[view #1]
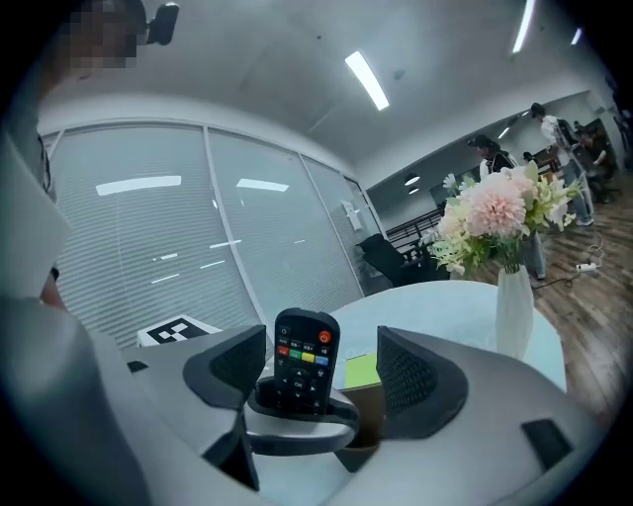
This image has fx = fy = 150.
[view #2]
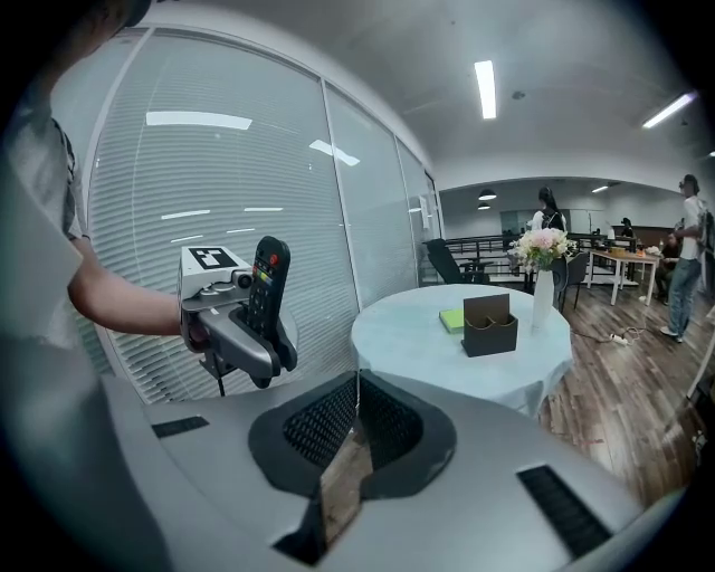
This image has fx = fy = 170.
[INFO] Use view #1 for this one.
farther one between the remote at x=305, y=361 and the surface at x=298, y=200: surface at x=298, y=200
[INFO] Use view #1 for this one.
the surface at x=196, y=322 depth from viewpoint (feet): 0.4
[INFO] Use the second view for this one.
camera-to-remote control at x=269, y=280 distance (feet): 0.4
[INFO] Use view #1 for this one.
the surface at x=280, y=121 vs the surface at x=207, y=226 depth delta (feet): 3.1
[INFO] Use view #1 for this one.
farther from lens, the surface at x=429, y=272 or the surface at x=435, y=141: surface at x=435, y=141
